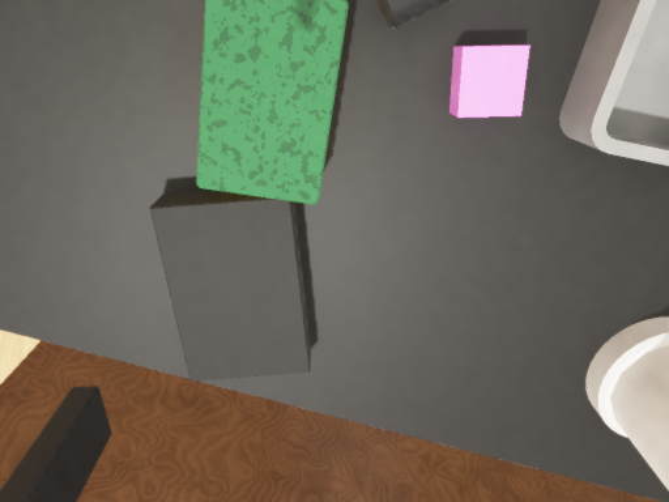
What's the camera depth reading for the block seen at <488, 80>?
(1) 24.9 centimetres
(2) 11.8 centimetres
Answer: 1
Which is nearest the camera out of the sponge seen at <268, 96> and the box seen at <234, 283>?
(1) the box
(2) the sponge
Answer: 2
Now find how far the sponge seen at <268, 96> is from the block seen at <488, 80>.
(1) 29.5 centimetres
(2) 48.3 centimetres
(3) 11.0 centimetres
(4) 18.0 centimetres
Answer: 3
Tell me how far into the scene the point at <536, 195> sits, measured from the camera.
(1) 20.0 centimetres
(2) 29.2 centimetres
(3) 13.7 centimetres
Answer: 2
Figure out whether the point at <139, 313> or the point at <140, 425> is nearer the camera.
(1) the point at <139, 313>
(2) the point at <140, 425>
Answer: 1
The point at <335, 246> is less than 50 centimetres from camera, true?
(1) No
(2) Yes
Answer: 2
